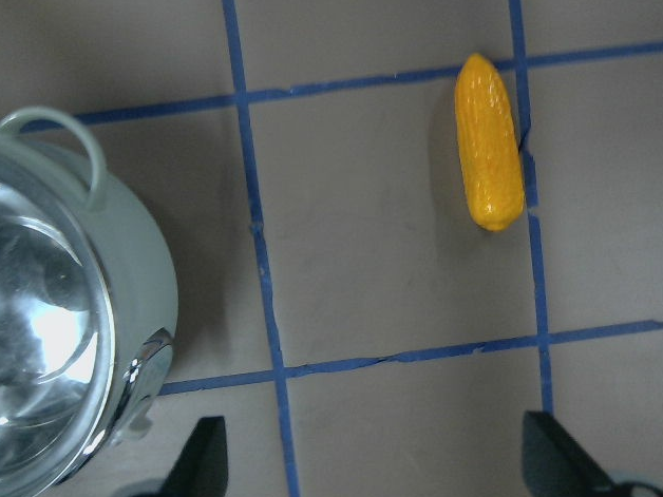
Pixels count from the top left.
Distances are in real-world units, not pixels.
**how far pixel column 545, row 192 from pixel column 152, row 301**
327 millimeters

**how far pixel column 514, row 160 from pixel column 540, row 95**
75 millimeters

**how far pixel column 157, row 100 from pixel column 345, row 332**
251 millimeters

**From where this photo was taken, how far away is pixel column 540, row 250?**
422 millimeters

